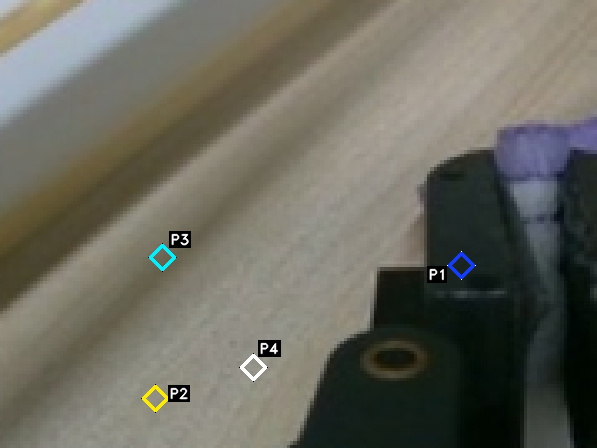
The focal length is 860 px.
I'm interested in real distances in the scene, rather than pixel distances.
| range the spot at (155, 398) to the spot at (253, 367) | 0.5 inches |
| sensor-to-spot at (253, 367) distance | 4.4 inches |
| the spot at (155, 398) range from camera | 4.4 inches |
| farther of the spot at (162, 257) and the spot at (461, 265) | The spot at (162, 257) |
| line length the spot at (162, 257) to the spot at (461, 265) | 2.0 inches |
